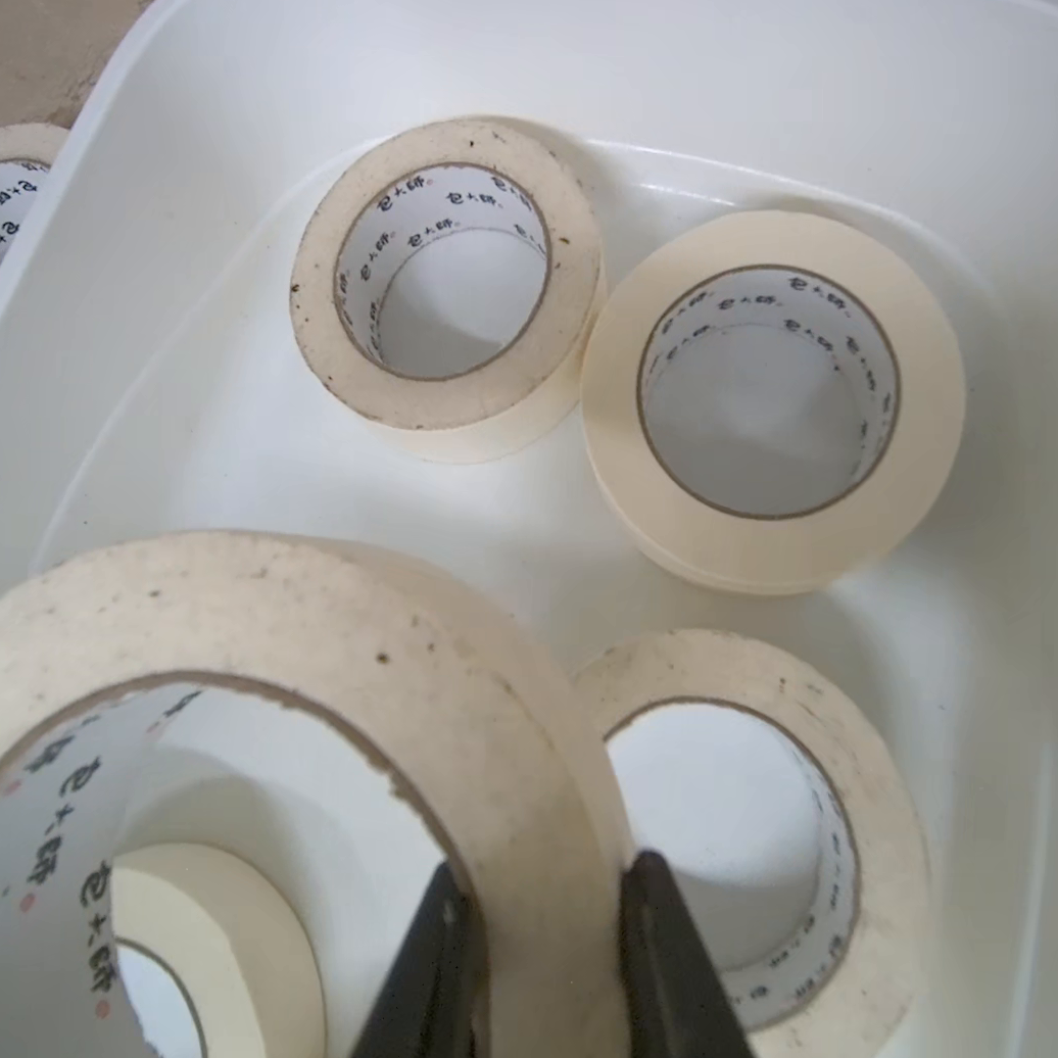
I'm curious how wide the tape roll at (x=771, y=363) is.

about 11.8 centimetres

